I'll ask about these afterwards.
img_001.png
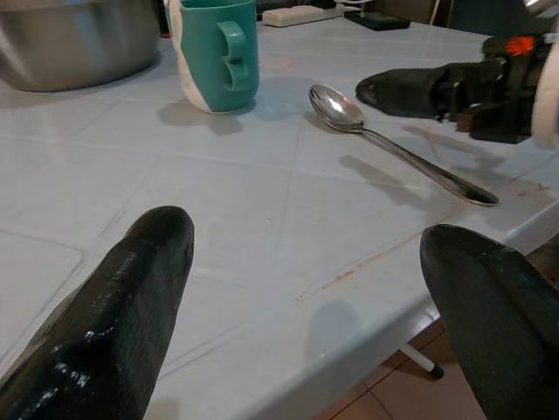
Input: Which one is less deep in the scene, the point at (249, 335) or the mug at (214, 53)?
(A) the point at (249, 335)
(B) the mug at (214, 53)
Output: A
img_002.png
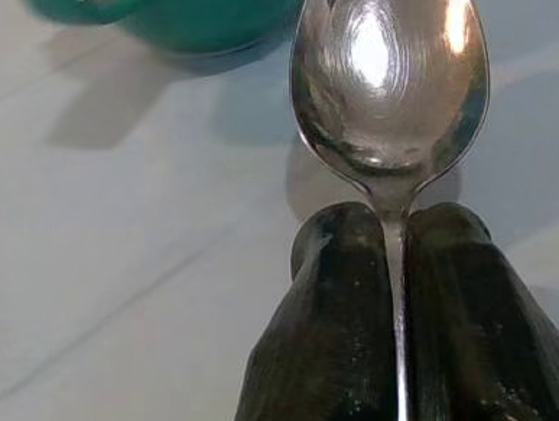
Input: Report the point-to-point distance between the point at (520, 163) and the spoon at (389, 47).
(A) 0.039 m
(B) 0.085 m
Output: A
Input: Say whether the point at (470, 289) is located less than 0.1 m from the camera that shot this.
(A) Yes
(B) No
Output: A
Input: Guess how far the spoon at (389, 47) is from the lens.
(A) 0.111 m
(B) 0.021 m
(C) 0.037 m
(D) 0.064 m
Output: A
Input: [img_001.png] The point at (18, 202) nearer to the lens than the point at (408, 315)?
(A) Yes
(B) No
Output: B
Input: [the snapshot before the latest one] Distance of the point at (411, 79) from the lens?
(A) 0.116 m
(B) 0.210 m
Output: B
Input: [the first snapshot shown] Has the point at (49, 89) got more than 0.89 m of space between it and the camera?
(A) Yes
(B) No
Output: B
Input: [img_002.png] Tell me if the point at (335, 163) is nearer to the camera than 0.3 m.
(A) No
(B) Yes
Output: B
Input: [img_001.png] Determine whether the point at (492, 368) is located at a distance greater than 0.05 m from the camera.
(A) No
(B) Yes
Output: B
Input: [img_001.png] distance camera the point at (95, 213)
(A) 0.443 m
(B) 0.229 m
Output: B
